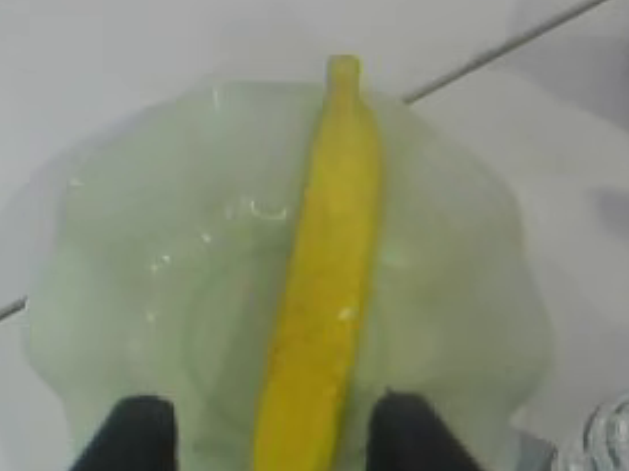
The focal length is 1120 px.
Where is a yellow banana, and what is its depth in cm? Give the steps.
Pixel: (328, 282)
Edges: (284, 290), (365, 306)
Apparent size = sqrt((365 - 284)^2 + (306 - 290)^2) = 83 px
Physical size ≈ 3.6 cm
Distance from the camera = focal length * physical size / apparent size = 1120 * 3.6 / 83 = 48.6 cm
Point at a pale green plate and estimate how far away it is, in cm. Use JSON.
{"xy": [154, 298], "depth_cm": 52.5}
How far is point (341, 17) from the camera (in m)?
0.60
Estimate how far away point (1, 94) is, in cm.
58.7
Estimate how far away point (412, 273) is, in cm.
52.9
